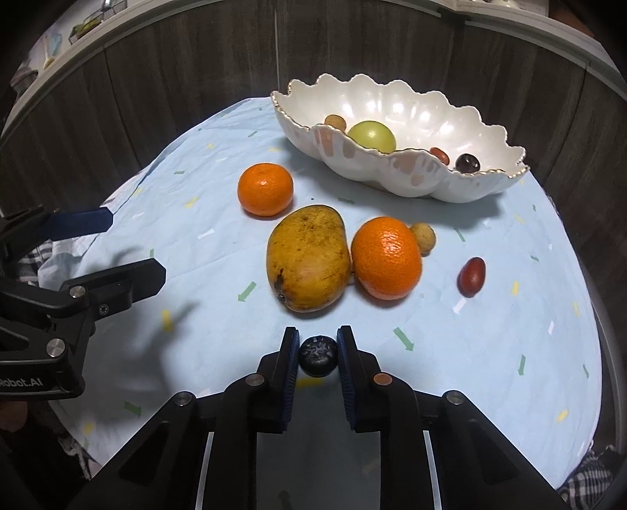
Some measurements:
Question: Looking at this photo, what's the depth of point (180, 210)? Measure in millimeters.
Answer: Point (180, 210) sits about 190 mm away.

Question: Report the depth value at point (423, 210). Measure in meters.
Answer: 0.193 m from the camera.

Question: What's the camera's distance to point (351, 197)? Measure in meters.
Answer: Roughly 0.200 m from the viewpoint.

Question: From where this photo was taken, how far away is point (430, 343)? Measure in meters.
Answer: Point (430, 343) sits about 0.124 m away.

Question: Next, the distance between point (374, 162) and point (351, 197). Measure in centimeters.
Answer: I'd say 5.3 cm.

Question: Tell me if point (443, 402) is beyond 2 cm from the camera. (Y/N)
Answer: Y

